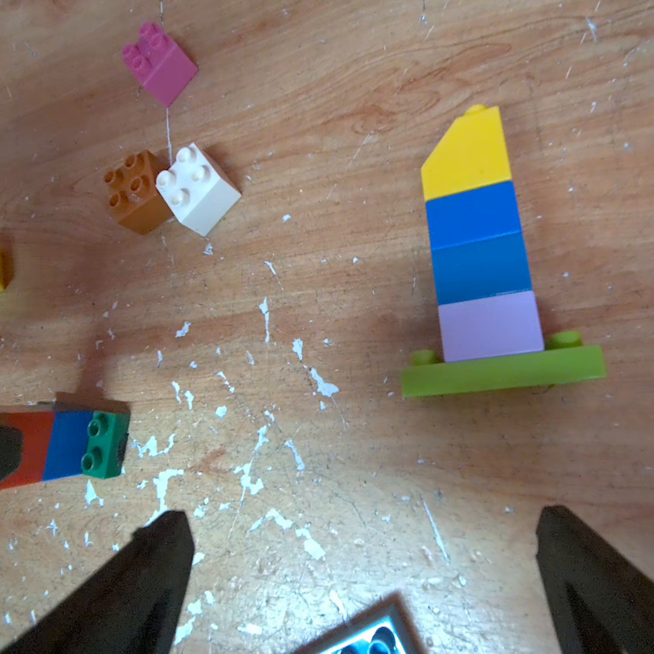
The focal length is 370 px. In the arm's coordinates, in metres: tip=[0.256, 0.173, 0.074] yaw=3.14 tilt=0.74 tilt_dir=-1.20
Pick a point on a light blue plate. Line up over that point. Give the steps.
Light blue plate: at (372, 630)
Where the gripper would land: (413, 481)
Offset right in the image ≈ -0.015 m
Offset up in the image ≈ -0.049 m
Image right, in the arm's axes = (cos(yaw), sin(yaw)) = (cos(3.14), sin(3.14)) = (-1.000, 0.002)
Image up, in the arm's axes = (-sin(yaw), cos(yaw)) = (-0.002, -1.000)
Move = offset right · image right + offset up · image up = -0.015 · (-1.000, 0.002) + (-0.049) · (-0.002, -1.000) = (0.015, 0.049) m
Target = tip + move = (0.256, 0.173) + (0.015, 0.049) = (0.271, 0.222) m
Length of the move = √(0.015² + 0.049²) = 0.051 m
Already lined up (within 0.02 m)? 0.051 ≥ 0.02, so no
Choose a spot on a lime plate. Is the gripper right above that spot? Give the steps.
Lime plate: at (502, 374)
Where the gripper would land: (413, 481)
Offset right in the image ≈ 0.037 m
Offset up in the image ≈ 0.038 m
Image right, in the arm's axes = (cos(yaw), sin(yaw)) = (cos(3.14), sin(3.14)) = (-1.000, 0.002)
Image up, in the arm's axes = (-sin(yaw), cos(yaw)) = (-0.002, -1.000)
Move = offset right · image right + offset up · image up = 0.037 · (-1.000, 0.002) + 0.038 · (-0.002, -1.000) = (-0.037, -0.038) m
Target = tip + move = (0.256, 0.173) + (-0.037, -0.038) = (0.219, 0.135) m
Length of the move = √((-0.037)² + (-0.038)²) = 0.053 m
Lined up (within 0.02 m)? 0.053 ≥ 0.02, so no
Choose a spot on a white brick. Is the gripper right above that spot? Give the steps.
White brick: at (198, 187)
Where the gripper would land: (413, 481)
Offset right in the image ≈ -0.106 m
Offset up in the image ≈ 0.134 m
Image right, in the arm's axes = (cos(yaw), sin(yaw)) = (cos(3.14), sin(3.14)) = (-1.000, 0.002)
Image up, in the arm's axes = (-sin(yaw), cos(yaw)) = (-0.002, -1.000)
Move = offset right · image right + offset up · image up = -0.106 · (-1.000, 0.002) + 0.134 · (-0.002, -1.000) = (0.106, -0.134) m
Target = tip + move = (0.256, 0.173) + (0.106, -0.134) = (0.362, 0.039) m
Length of the move = √(0.106² + (-0.134)²) = 0.171 m
Lined up (within 0.02 m)? 0.171 ≥ 0.02, so no
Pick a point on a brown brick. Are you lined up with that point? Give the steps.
Brown brick: at (134, 193)
Where the gripper would land: (413, 481)
Offset right in the image ≈ -0.148 m
Offset up in the image ≈ 0.136 m
Image right, in the arm's axes = (cos(yaw), sin(yaw)) = (cos(3.14), sin(3.14)) = (-1.000, 0.002)
Image up, in the arm's axes = (-sin(yaw), cos(yaw)) = (-0.002, -1.000)
Move = offset right · image right + offset up · image up = -0.148 · (-1.000, 0.002) + 0.136 · (-0.002, -1.000) = (0.148, -0.136) m
Target = tip + move = (0.256, 0.173) + (0.148, -0.136) = (0.404, 0.037) m
Length of the move = √(0.148² + (-0.136)²) = 0.201 m
Lined up (within 0.02 m)? 0.201 ≥ 0.02, so no
